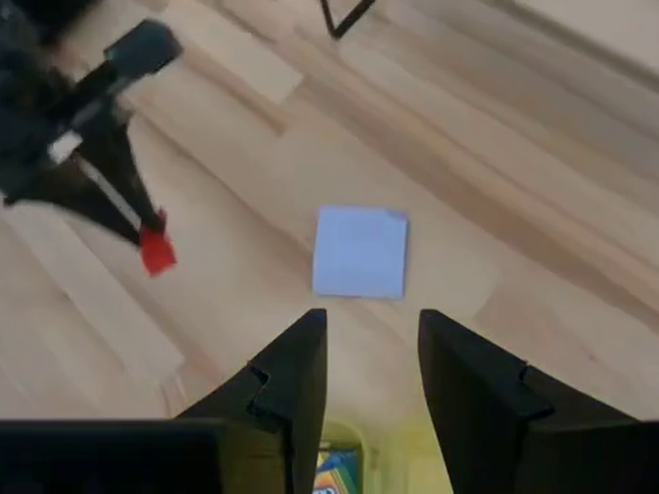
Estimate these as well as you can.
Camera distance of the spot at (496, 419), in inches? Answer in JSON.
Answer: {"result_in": 2.6}
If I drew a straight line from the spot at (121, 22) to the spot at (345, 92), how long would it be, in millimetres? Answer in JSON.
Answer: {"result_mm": 301}
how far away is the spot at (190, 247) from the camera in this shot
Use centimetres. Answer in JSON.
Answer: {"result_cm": 42.4}
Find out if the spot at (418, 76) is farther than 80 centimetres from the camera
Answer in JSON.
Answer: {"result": false}
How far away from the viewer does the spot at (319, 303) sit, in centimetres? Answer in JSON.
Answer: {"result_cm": 38.0}
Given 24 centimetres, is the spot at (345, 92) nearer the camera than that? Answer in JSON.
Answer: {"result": false}
